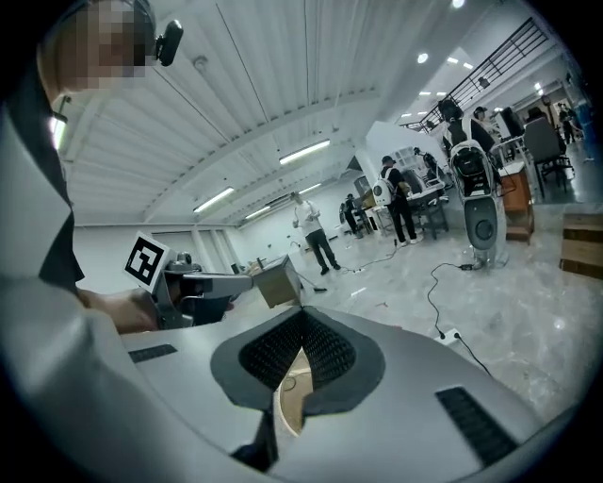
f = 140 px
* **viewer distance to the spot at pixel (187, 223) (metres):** 3.84
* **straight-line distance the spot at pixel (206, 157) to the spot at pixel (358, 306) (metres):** 3.31
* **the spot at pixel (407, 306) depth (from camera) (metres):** 1.09
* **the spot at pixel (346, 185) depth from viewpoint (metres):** 4.89
